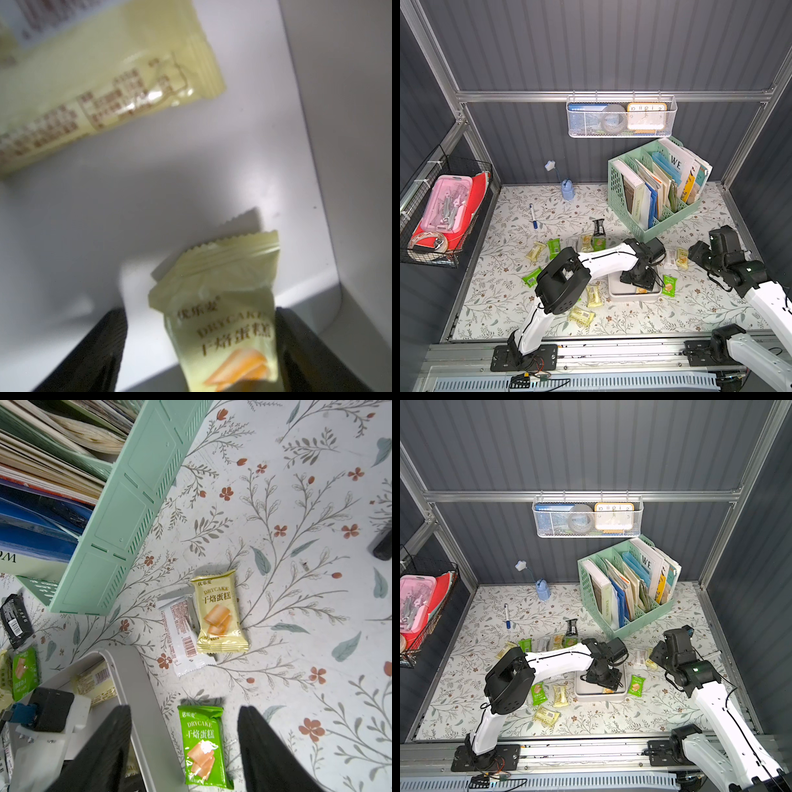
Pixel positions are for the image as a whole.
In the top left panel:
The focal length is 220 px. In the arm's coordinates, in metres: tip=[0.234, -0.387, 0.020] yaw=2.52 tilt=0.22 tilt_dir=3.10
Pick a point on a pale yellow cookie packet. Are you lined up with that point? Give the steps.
Pale yellow cookie packet: pixel (227, 315)
Going straight down, the gripper lands at: (196, 319)
Offset right in the picture ≈ 0.007 m
Offset up in the picture ≈ 0.018 m
Picture right, in the arm's axes = (cos(yaw), sin(yaw)) = (cos(2.52), sin(2.52)) = (-0.813, 0.582)
Picture up, in the arm's axes = (-sin(yaw), cos(yaw)) = (-0.582, -0.813)
Move = offset right × picture right + offset up × picture up = 0.007 × (-0.813, 0.582) + 0.018 × (-0.582, -0.813) = (-0.016, -0.011) m
Goal = tip + move = (0.234, -0.387) + (-0.016, -0.011) = (0.218, -0.398) m
Distance to move = √((-0.016)² + (-0.011)²) = 0.019 m
Lined up (within 0.02 m)? 0.019 < 0.02, so yes
